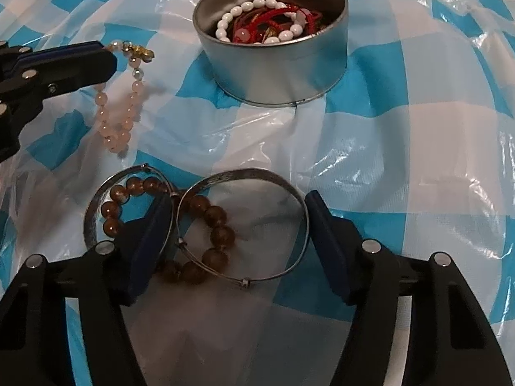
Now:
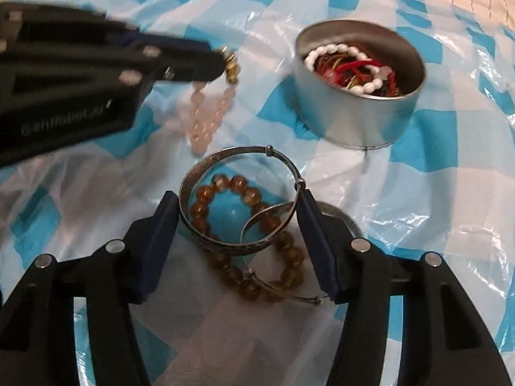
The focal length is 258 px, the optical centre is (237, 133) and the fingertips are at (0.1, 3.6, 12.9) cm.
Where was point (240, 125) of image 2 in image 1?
[158, 110]
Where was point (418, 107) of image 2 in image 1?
[354, 45]
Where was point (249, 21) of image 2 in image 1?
[162, 1]
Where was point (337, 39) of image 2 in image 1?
out of view
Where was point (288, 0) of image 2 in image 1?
out of view
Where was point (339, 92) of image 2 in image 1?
[250, 48]
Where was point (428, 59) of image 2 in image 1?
out of view
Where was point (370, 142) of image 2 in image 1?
[299, 95]
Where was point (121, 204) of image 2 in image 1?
[62, 214]
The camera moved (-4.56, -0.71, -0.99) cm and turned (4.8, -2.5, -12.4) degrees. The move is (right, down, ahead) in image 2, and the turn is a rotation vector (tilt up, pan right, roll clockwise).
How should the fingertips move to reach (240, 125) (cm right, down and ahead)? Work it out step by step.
Match in image 1: (158, 110)
Lens distortion: small
Without the rotation = (158, 110) rotated by (-4.8, 2.5, 12.4) degrees = (175, 117)
Disparity in x = 175 - 240 = -65 px
Pixels from centre = 175 - 237 = -62 px
Depth = (focal length * move right - pixels from centre * move ahead) / disparity = (258 * (-4.56) - (-62) * (-0.99)) / (-65) = (-1176.48 - 61.38) / (-65) = -1237.86 / (-65) = 19.0 cm
Right of the camera = (x - centre x) * depth / focal length = (240 - 237) * 19.0 / 258 = 0.2 cm
Down from the camera = (y - centre y) * depth / focal length = (125 - 133) * 19.0 / 258 = -0.6 cm
From the fingertips = (right, down, depth) - fingertips = (0.2, -0.6, 19.0) - (0.1, 3.6, 12.9) = (0.1, -4.2, 6.1) cm
Between the fingers? no
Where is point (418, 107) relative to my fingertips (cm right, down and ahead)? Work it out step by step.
Match in image 1: (354, 45)
Lens distortion: too large to triangulate
Depth ~ 16.9 cm
Right of the camera ~ 14.5 cm
Down from the camera ~ -2.1 cm
From the fingertips = (right, down, depth) - fingertips = (14.5, -2.1, 16.9) - (0.1, 3.6, 12.9) = (14.4, -5.7, 4.0) cm
Between the fingers? no
